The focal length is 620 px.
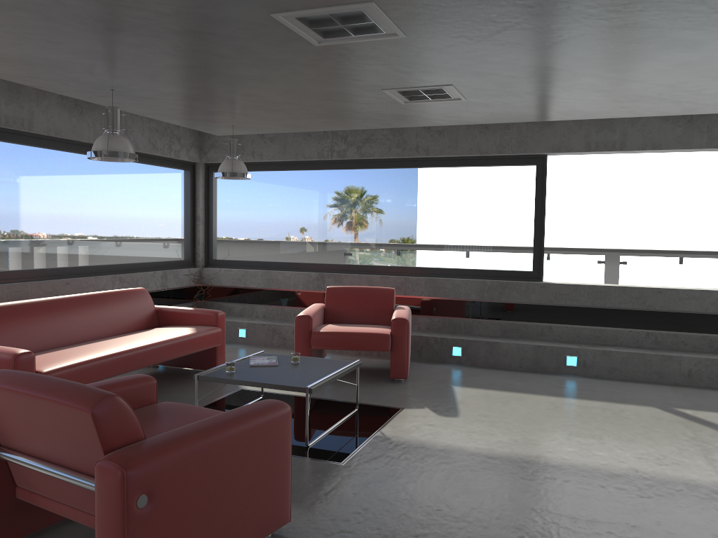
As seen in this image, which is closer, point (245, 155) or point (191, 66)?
point (191, 66)

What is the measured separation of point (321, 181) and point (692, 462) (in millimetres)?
5567

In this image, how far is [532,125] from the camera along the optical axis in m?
7.18

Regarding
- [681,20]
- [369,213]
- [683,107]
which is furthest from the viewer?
[369,213]

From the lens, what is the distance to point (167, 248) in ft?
27.6

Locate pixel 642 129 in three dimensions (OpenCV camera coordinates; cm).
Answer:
(309, -152, 678)

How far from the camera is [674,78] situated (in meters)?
4.38

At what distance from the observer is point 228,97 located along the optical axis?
17.2 feet

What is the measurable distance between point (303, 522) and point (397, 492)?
65 centimetres

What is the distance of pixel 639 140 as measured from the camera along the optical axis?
679 cm

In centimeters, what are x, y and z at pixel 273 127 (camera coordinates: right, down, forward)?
(-93, -154, 674)

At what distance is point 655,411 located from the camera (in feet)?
17.8

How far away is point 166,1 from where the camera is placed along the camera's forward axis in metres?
3.04

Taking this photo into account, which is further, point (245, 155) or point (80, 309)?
point (245, 155)

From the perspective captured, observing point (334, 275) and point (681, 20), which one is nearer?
point (681, 20)

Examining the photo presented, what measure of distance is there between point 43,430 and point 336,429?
2553 millimetres

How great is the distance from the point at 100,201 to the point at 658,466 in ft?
20.6

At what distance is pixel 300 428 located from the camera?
482cm

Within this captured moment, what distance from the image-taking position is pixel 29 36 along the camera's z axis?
3.65 m

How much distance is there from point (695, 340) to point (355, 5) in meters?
5.56

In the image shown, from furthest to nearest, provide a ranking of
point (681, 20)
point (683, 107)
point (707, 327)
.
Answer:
1. point (707, 327)
2. point (683, 107)
3. point (681, 20)

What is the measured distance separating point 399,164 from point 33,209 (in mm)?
4208

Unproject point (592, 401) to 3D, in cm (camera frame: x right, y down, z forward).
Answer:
(215, 122, 574)
